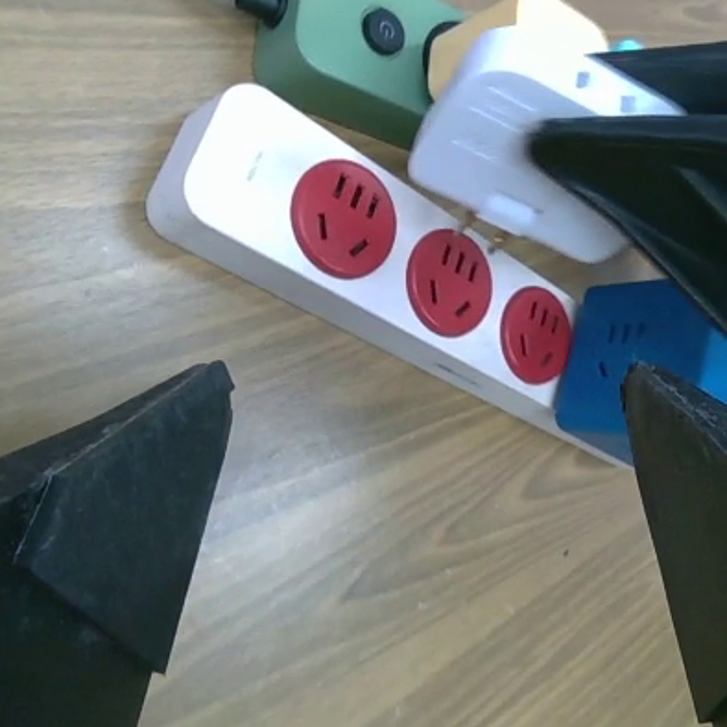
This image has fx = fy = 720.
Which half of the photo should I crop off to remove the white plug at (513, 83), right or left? Right
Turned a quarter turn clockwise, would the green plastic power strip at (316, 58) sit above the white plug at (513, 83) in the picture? Yes
